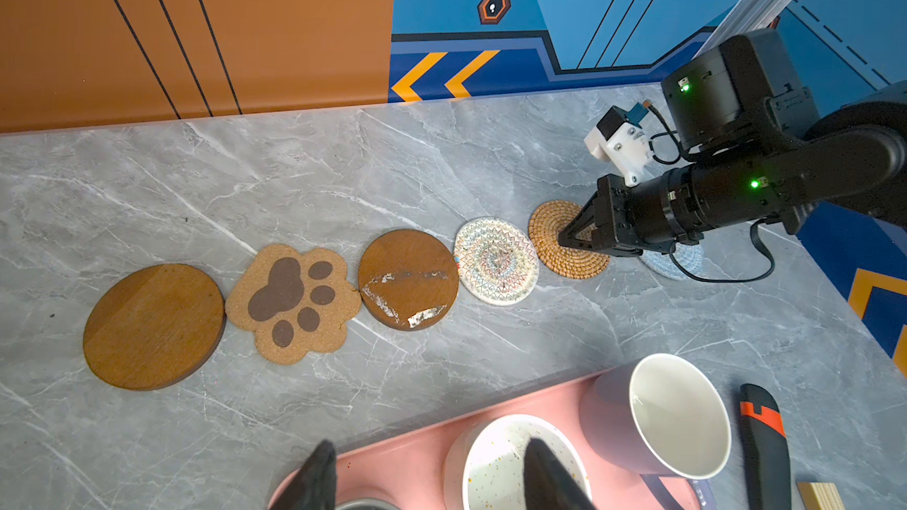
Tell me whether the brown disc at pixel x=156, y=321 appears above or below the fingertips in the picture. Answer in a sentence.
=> In the picture, the brown disc at pixel x=156, y=321 is above the fingertips.
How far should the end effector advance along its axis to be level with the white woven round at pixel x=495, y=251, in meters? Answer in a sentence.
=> Only counting the approach direction, the white woven round at pixel x=495, y=251 is forward of the fingertip plane by 0.315 m.
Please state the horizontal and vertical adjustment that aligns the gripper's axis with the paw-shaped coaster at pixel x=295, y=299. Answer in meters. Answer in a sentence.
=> The in-plane displacement from the gripper axis to the paw-shaped coaster at pixel x=295, y=299 amounts to 0.132 m left and 0.105 m down.
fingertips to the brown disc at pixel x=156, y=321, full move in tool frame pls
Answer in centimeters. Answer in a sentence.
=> In the end effector's own frame, reaching the brown disc at pixel x=156, y=321 takes a move of 24.6 cm left, 10.3 cm down and 20.4 cm forward.
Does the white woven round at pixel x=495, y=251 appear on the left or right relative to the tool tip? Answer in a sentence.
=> With respect to the fingers, the white woven round at pixel x=495, y=251 is located on the right.
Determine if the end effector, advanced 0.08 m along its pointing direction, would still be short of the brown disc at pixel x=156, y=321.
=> yes
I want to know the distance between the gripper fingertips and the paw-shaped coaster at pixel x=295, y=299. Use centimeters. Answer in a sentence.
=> The straight-line distance between the gripper tips and the paw-shaped coaster at pixel x=295, y=299 is 29.3 cm.
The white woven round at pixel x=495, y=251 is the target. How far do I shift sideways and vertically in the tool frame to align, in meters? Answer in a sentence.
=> The alignment correction needed for the white woven round at pixel x=495, y=251 in the gripper frame is 0.079 m right and 0.091 m down.
